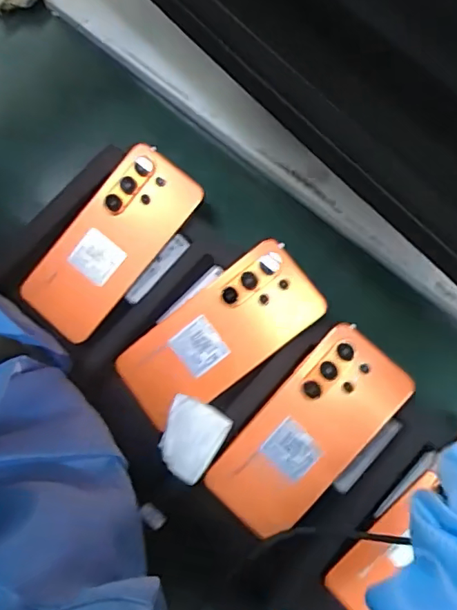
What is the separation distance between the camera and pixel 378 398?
1.308 feet

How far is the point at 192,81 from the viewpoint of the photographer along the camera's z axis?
47.2 centimetres

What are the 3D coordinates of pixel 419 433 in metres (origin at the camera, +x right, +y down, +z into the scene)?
(0.150, 0.101, 0.404)

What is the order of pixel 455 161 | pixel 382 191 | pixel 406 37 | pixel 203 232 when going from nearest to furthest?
pixel 406 37
pixel 455 161
pixel 382 191
pixel 203 232

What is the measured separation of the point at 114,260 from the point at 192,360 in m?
0.109

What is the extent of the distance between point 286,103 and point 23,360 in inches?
8.48

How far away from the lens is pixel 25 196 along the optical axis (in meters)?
0.456

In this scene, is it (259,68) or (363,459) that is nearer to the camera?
(259,68)

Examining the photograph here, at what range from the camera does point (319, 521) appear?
0.399m

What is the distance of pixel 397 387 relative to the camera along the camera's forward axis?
39.6 centimetres

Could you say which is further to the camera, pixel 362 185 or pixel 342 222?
pixel 342 222

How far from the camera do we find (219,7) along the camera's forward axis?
278 mm

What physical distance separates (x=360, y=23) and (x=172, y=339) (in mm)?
288

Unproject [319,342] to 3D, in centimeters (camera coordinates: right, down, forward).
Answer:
(7.3, 3.0, 40.9)

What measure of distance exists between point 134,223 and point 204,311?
99 millimetres

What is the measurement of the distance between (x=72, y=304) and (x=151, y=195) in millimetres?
115

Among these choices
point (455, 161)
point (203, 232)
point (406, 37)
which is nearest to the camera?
point (406, 37)

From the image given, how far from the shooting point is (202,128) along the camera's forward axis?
0.487m

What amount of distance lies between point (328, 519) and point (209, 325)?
0.178m

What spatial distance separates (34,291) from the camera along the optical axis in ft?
1.401

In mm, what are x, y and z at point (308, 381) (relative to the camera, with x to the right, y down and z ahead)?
(63, 61, 407)

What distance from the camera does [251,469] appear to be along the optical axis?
1.346 feet

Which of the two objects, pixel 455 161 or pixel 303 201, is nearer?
pixel 455 161
